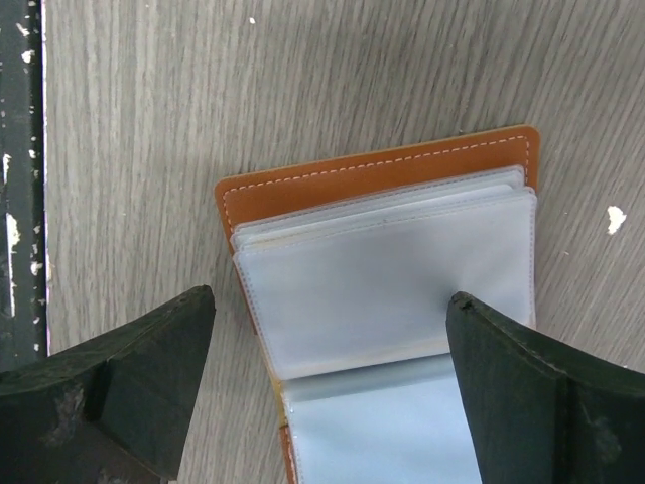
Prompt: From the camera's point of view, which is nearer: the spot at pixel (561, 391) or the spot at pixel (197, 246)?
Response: The spot at pixel (561, 391).

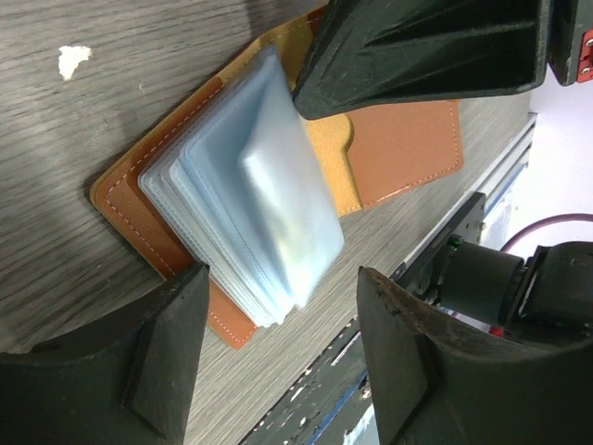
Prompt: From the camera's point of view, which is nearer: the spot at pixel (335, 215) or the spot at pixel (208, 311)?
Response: The spot at pixel (208, 311).

